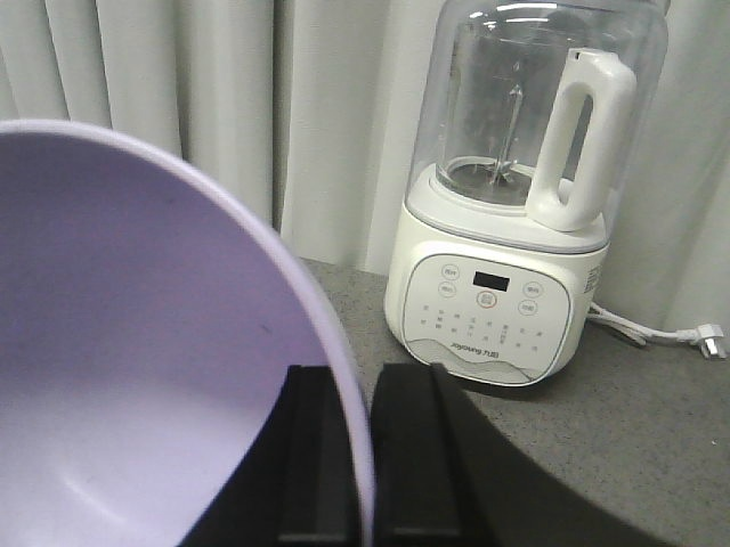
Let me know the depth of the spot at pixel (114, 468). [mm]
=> 162
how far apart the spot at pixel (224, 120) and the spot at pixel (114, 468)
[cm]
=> 62.8
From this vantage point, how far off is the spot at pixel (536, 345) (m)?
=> 0.524
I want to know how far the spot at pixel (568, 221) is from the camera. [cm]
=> 50.5
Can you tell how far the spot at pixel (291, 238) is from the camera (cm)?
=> 76.9
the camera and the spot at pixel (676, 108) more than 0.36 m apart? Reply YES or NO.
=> YES
